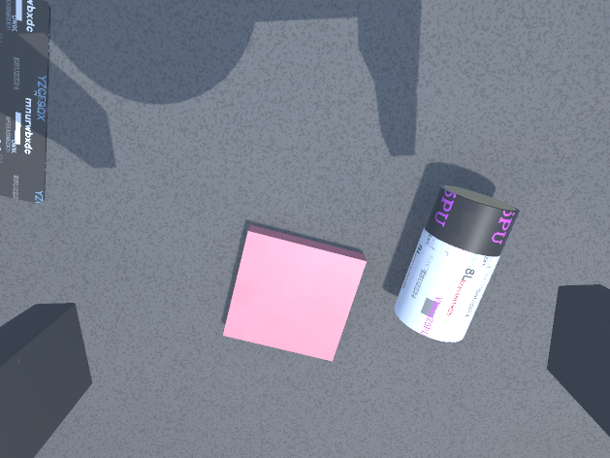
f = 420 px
Q1. Which is nearer to us in this shot, the battery at x=454, y=262 or the tile at x=293, y=293? Tell me briefly.
A1. The closer one is the battery.

Q2. How far does the camera sit from the point at x=311, y=44? Report lengths in millimetres. Tell me briefly.
A2. I'd say 172 mm.

Q3. I need the actual distance from the tile at x=293, y=293 to the battery at x=454, y=262, not the on-screen one. Report lengths in millimetres. Tell me briefly.
A3. Straight line: 74 mm.

Q4. Estimate the extra distance from the camera to the point at x=350, y=315 compared with the point at x=151, y=100. Report lengths in millimetres. Tell me briefly.
A4. The gap is 32 mm.

Q5. Would the point at x=64, y=283 be farther from the viewpoint than the point at x=106, y=26? (yes/no)
A5. Yes.

Q6. Give me the direct distance from the point at x=474, y=113 to the point at x=106, y=26. Report lengths in millimetres. Tell me briefly.
A6. Close to 158 mm.

Q7. At what distance from the camera does the point at x=207, y=185 appear? Report lengths in millimetres. Tell me briefly.
A7. Roughly 190 mm from the viewpoint.

